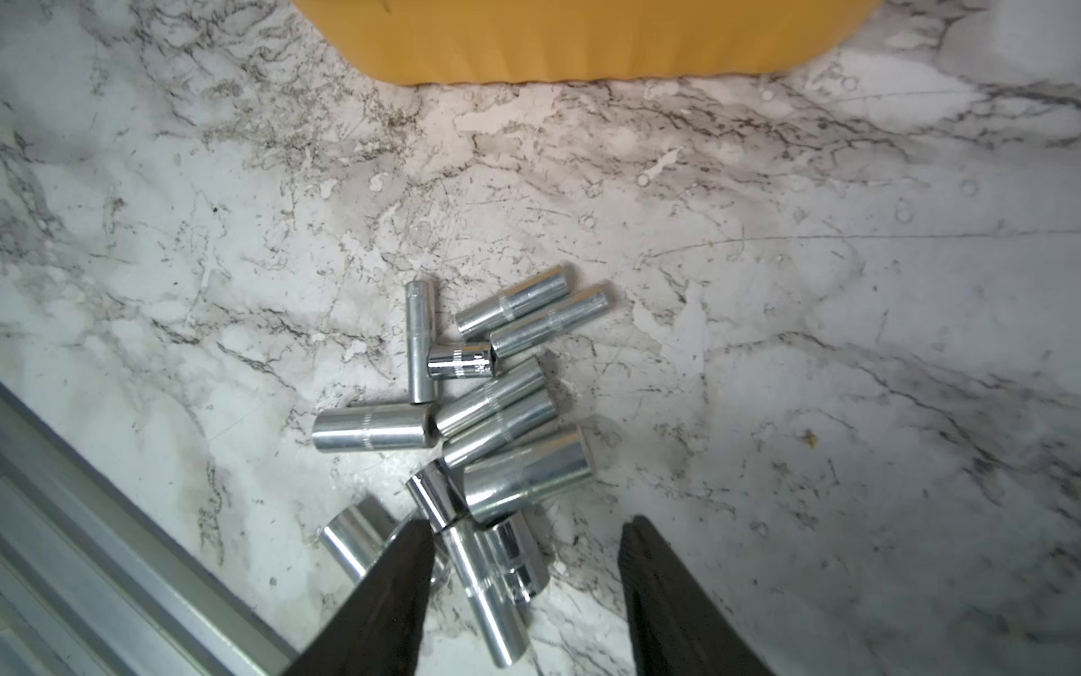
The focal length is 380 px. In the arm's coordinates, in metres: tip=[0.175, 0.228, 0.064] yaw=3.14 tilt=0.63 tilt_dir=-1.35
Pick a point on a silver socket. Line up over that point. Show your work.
Silver socket: at (384, 426)
Where the gripper would land: (549, 499)
Gap right in the image: about -0.063 m
Gap up in the image: about 0.023 m
Image right, in the arm's axes = (cos(yaw), sin(yaw)) = (cos(3.14), sin(3.14)) = (-1.000, 0.002)
Image up, in the arm's axes = (-sin(yaw), cos(yaw)) = (-0.002, -1.000)
Move = gap right * image right + gap up * image up = -0.063 * (-1.000, 0.002) + 0.023 * (-0.002, -1.000) = (0.063, -0.023) m
Goal = tip + move = (0.175, 0.228) + (0.063, -0.023) = (0.238, 0.205) m
Distance to move = sqrt(0.063^2 + (-0.023)^2) = 0.067 m
Lined up to begin with (within 0.02 m)? 0.067 >= 0.02, so no
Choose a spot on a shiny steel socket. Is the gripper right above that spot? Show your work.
Shiny steel socket: at (516, 301)
Where the gripper would land: (549, 499)
Gap right in the image: about -0.014 m
Gap up in the image: about 0.068 m
Image right, in the arm's axes = (cos(yaw), sin(yaw)) = (cos(3.14), sin(3.14)) = (-1.000, 0.002)
Image up, in the arm's axes = (-sin(yaw), cos(yaw)) = (-0.002, -1.000)
Move = gap right * image right + gap up * image up = -0.014 * (-1.000, 0.002) + 0.068 * (-0.002, -1.000) = (0.014, -0.068) m
Goal = tip + move = (0.175, 0.228) + (0.014, -0.068) = (0.189, 0.160) m
Distance to move = sqrt(0.014^2 + (-0.068)^2) = 0.069 m
Lined up (within 0.02 m)? 0.069 >= 0.02, so no
